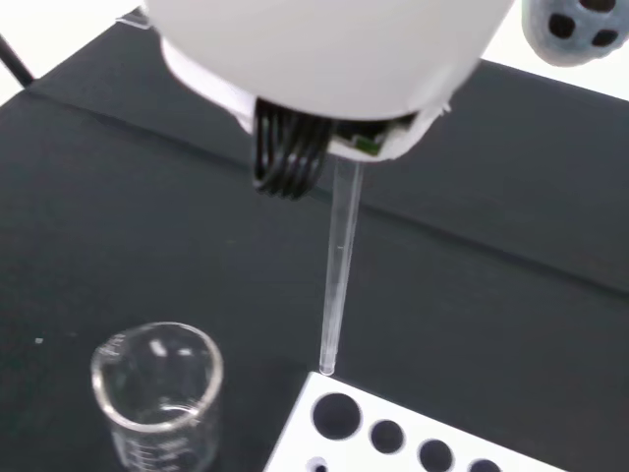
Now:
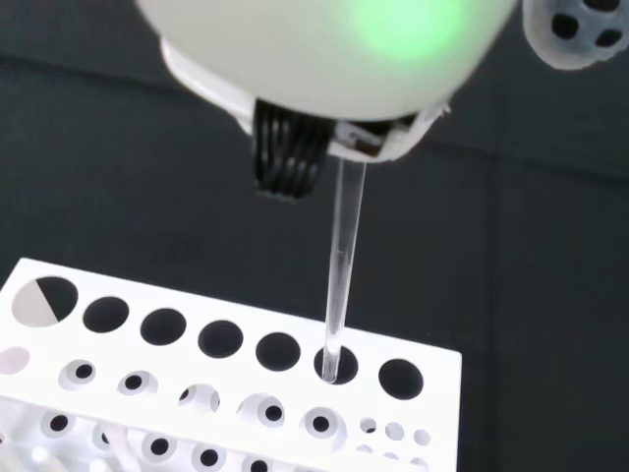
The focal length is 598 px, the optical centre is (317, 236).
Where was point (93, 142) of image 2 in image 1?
[318, 251]
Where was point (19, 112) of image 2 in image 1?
[255, 215]
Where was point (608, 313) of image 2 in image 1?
out of view
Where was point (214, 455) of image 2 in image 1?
out of view
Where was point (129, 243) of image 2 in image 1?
[353, 352]
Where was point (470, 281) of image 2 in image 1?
out of view
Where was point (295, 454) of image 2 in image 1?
out of view
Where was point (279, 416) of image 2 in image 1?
out of view
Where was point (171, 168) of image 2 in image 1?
[385, 285]
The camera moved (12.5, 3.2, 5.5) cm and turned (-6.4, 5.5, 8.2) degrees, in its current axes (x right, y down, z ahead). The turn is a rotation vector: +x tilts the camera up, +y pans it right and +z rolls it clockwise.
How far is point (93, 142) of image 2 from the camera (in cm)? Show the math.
Same point in image 1: (318, 251)
Lens distortion: small
Corrected for the turn = (318, 251) rotated by (6.4, -5.5, -8.2) degrees = (258, 188)
Disparity in x = 258 - 93 = 165 px
Pixels from centre = 258 - 317 = -59 px
Depth = (focal length × move right - pixels from centre × move ahead) / disparity = (598 × 12.5 - (-59) × 5.5) / 165 = (7475 - (-324.5)) / 165 = 7799.5 / 165 = 47.3 cm
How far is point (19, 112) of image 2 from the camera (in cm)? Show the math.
Same point in image 1: (255, 215)
Lens distortion: small
Corrected for the turn = (255, 215) rotated by (6.4, -5.5, -8.2) degrees = (188, 160)
Disparity in x = 188 - 19 = 169 px
Pixels from centre = 188 - 317 = -129 px
Depth = (focal length × move right - pixels from centre × move ahead) / disparity = (598 × 12.5 - (-129) × 5.5) / 169 = (7475 - (-709.5)) / 169 = 8184.5 / 169 = 48.4 cm
